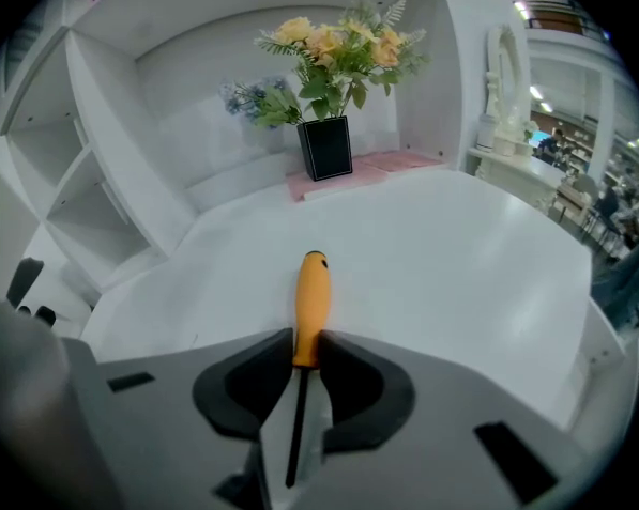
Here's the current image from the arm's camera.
range to the screwdriver seen at column 312, row 296: 4.9 inches.
range to the flower pot seen at column 325, row 145: 11.1 inches.
range to the spot at column 288, row 227: 9.4 inches.
range to the spot at column 164, row 206: 10.0 inches.
